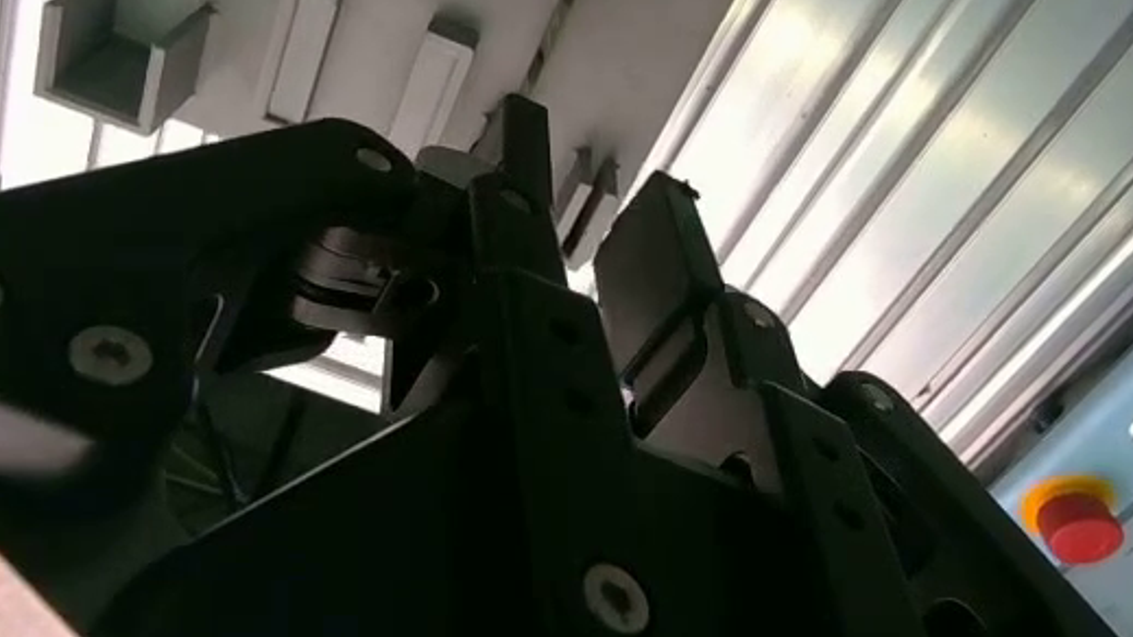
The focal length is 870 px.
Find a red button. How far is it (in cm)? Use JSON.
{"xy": [1079, 526], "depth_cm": 34.1}
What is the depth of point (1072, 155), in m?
0.314
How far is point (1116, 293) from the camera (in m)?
0.343
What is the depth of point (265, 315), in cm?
10.5
